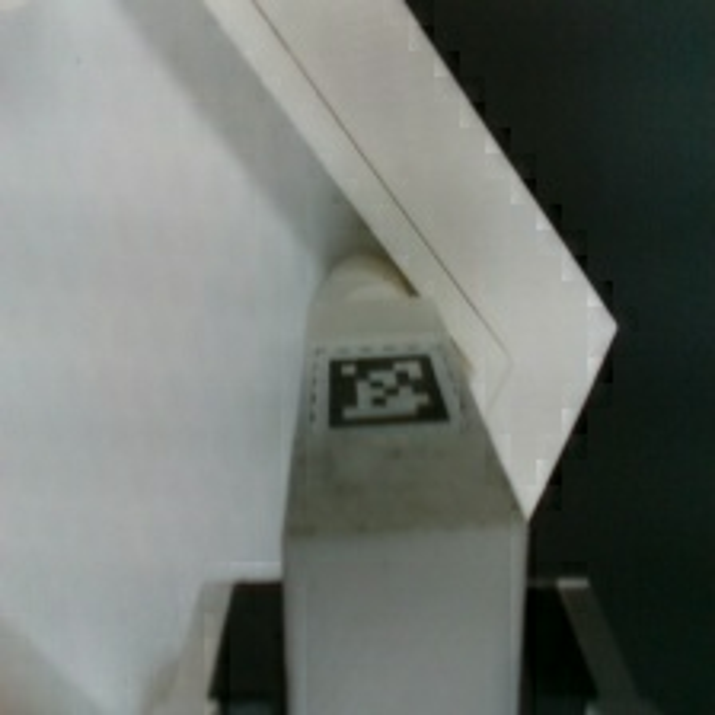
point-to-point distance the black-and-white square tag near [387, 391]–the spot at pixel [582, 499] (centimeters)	11.5
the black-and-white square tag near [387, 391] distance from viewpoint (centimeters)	8.2
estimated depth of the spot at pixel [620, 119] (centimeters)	15.2
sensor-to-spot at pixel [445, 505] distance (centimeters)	6.2
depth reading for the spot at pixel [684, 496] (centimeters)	17.3
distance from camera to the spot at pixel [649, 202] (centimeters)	15.6
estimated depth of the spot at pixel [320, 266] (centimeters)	15.0
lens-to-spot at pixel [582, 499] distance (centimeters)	17.0
